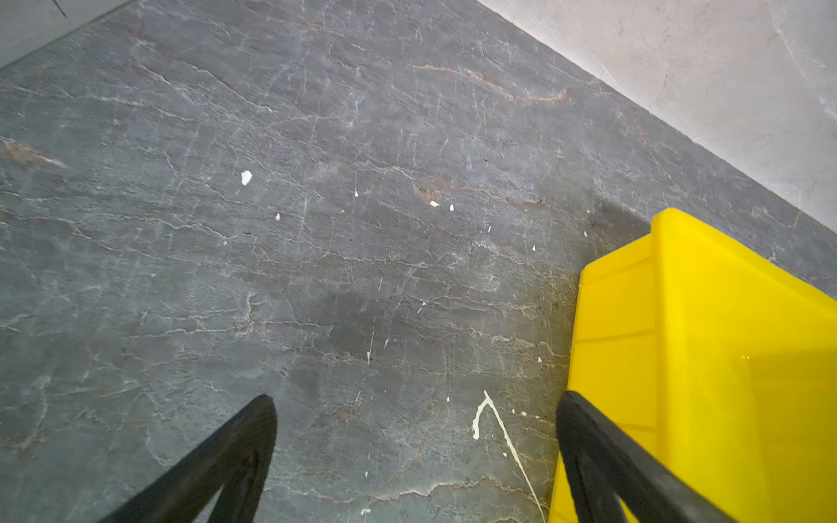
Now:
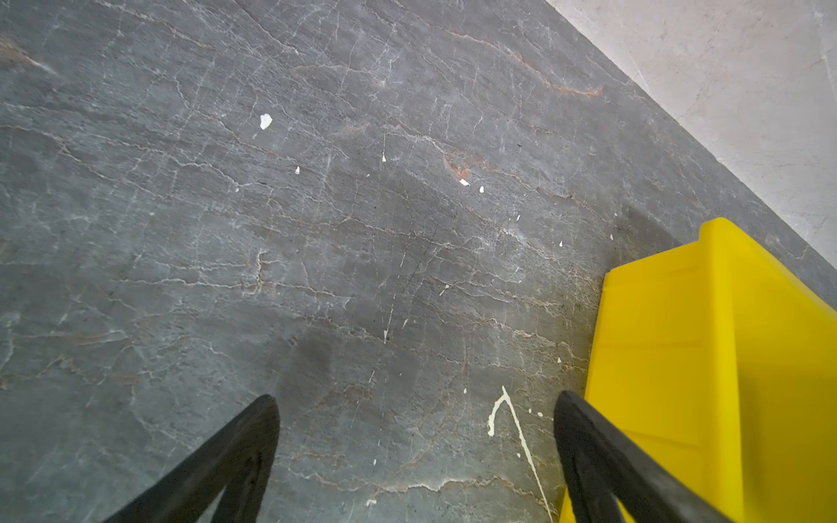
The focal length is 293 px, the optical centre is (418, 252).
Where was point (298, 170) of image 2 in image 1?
[278, 217]
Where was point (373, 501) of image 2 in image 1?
[367, 510]
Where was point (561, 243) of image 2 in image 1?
[534, 247]
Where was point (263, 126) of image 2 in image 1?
[244, 182]
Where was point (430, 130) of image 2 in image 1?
[398, 161]
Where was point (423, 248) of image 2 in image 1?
[399, 271]
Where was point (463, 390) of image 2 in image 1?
[446, 398]
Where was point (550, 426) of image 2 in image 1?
[537, 425]
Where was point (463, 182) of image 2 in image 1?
[433, 203]
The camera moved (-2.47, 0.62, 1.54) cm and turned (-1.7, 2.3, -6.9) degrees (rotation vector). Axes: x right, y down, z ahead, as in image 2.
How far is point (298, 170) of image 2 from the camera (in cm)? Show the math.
Match in image 1: (278, 217)
Lens distortion: small
Without the rotation = (278, 217) rotated by (1.7, -2.3, 6.9) degrees = (268, 190)
Disparity in x = 268 - 298 = -30 px
Pixels from centre = 268 - 418 = -150 px
Depth = (focal length * move right - pixels from centre * move ahead) / disparity = (293 * (-2.47) - (-150) * 1.54) / (-30) = (-723.71 - (-231)) / (-30) = -492.71 / (-30) = 16.4 cm
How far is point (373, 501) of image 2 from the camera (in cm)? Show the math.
Match in image 1: (367, 510)
Lens distortion: small, but non-square pixels can throw off triangulation
Depth by eye: about 13.2 cm
